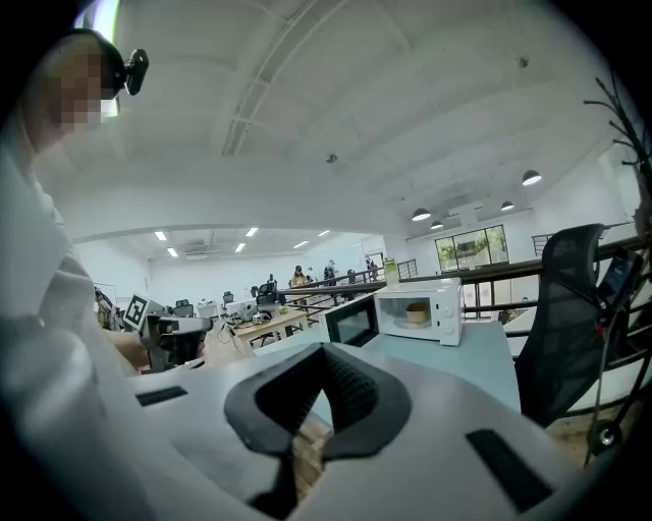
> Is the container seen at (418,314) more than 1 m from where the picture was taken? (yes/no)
no
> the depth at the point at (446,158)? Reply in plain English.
2.94 m or so.
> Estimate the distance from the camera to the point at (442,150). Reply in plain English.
Looks like 2.70 m.
